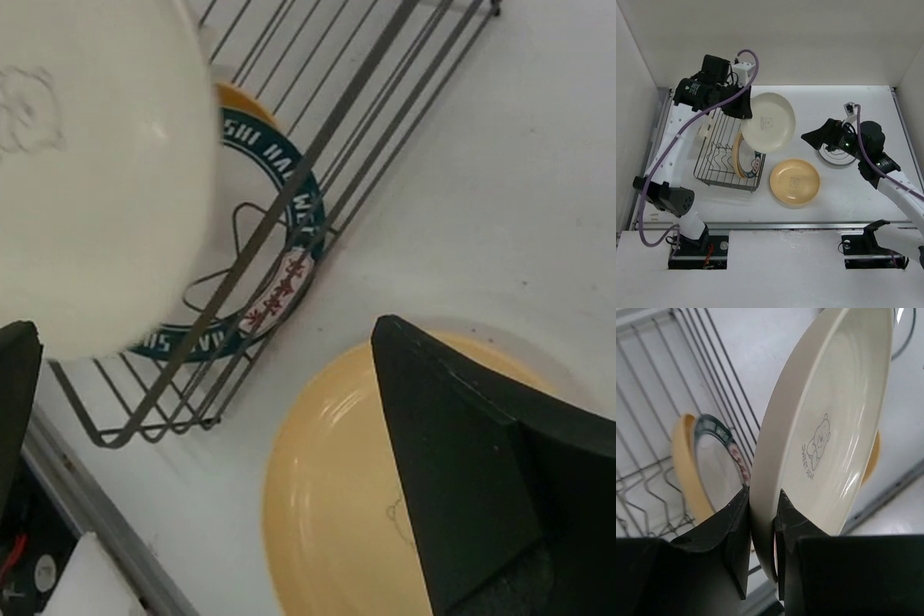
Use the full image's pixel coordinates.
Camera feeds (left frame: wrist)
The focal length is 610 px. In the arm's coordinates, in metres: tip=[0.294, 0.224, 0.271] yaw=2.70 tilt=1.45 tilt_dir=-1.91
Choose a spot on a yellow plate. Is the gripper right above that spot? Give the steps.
Yellow plate: pixel (379, 492)
Where the gripper would land: (534, 474)
Error right in the image: about -0.087 m
Error up in the image: about 0.001 m
Image right, in the arm's axes = (cos(yaw), sin(yaw)) = (cos(2.70), sin(2.70)) = (-0.904, 0.427)
Image up, in the arm's axes = (-sin(yaw), cos(yaw)) = (-0.427, -0.904)
Move = error right * image right + error up * image up = -0.087 * (-0.904, 0.427) + 0.001 * (-0.427, -0.904) = (0.078, -0.038) m
Goal = tip + move = (0.294, 0.224) + (0.078, -0.038) = (0.372, 0.186) m
Distance to move = sqrt(0.078^2 + (-0.038)^2) = 0.087 m
Lined up (within 0.02 m)? 0.087 >= 0.02, so no
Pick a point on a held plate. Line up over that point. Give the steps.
Held plate: pixel (8, 110)
Where the gripper would land: (534, 474)
Error right in the image: about -0.085 m
Error up in the image: about 0.112 m
Image right, in the arm's axes = (cos(yaw), sin(yaw)) = (cos(2.70), sin(2.70)) = (-0.904, 0.427)
Image up, in the arm's axes = (-sin(yaw), cos(yaw)) = (-0.427, -0.904)
Move = error right * image right + error up * image up = -0.085 * (-0.904, 0.427) + 0.112 * (-0.427, -0.904) = (0.029, -0.138) m
Goal = tip + move = (0.294, 0.224) + (0.029, -0.138) = (0.323, 0.086) m
Distance to move = sqrt(0.029^2 + (-0.138)^2) = 0.141 m
Lined up before the move (within 0.02 m)? 0.141 >= 0.02, so no
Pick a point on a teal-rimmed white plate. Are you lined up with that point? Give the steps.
Teal-rimmed white plate: pixel (270, 264)
Where the gripper would land: (534, 474)
Error right in the image: about -0.128 m
Error up in the image: about 0.157 m
Image right, in the arm's axes = (cos(yaw), sin(yaw)) = (cos(2.70), sin(2.70)) = (-0.904, 0.427)
Image up, in the arm's axes = (-sin(yaw), cos(yaw)) = (-0.427, -0.904)
Move = error right * image right + error up * image up = -0.128 * (-0.904, 0.427) + 0.157 * (-0.427, -0.904) = (0.049, -0.197) m
Goal = tip + move = (0.294, 0.224) + (0.049, -0.197) = (0.343, 0.027) m
Distance to move = sqrt(0.049^2 + (-0.197)^2) = 0.203 m
Lined up (within 0.02 m)? 0.203 >= 0.02, so no
